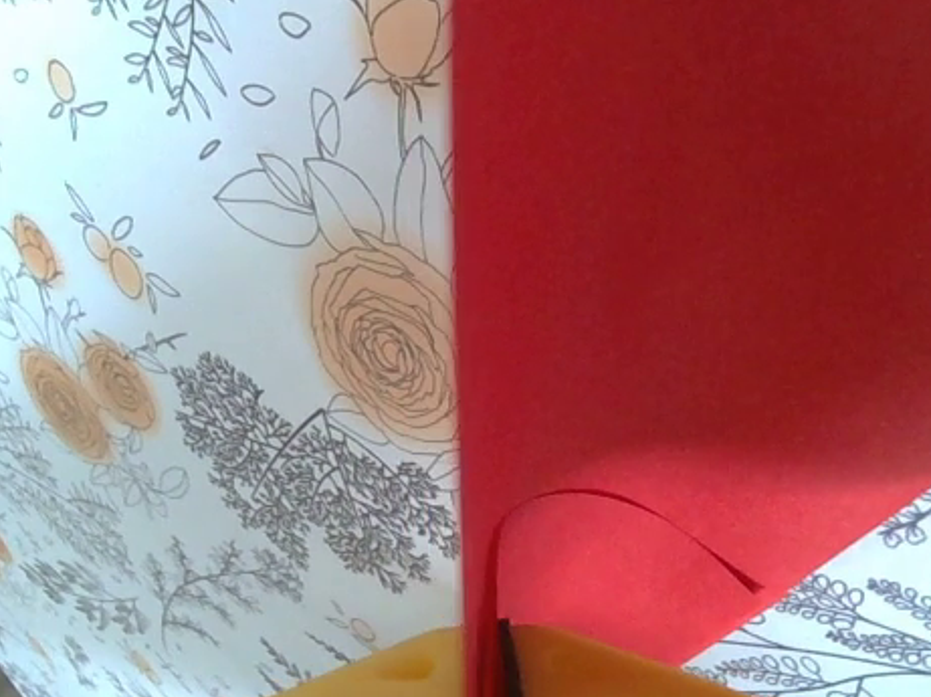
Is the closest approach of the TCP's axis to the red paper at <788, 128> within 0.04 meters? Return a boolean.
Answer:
False
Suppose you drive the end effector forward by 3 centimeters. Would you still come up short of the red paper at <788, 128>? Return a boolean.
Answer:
False
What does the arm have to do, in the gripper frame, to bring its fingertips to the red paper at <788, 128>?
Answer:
Right 0.032 meters; up 0.059 meters; forward 0.017 meters
